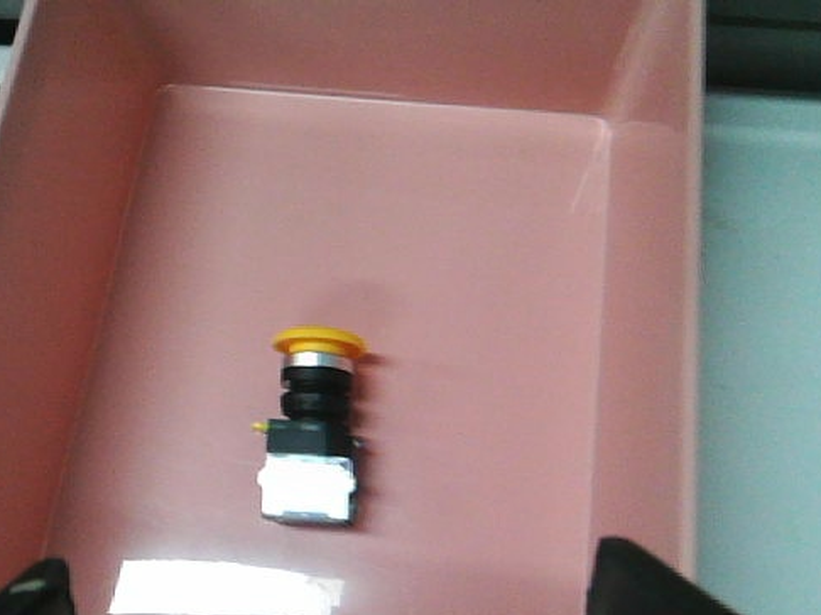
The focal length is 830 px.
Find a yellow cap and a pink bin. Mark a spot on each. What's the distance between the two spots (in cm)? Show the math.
Yellow cap: at (299, 338), depth ≈ 33.0 cm
Pink bin: at (456, 185), depth ≈ 38.2 cm
Offset across the image ≈ 10.2 cm
Depth offset = 38.2 - 33.0 = 5.2 cm
Distance = sqrt(offset across the image^2 + depth offset^2) = sqrt(10.2^2 + 5.2^2) = 11.4 cm
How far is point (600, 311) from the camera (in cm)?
35.8
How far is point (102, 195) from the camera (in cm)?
36.4
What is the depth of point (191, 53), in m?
0.39
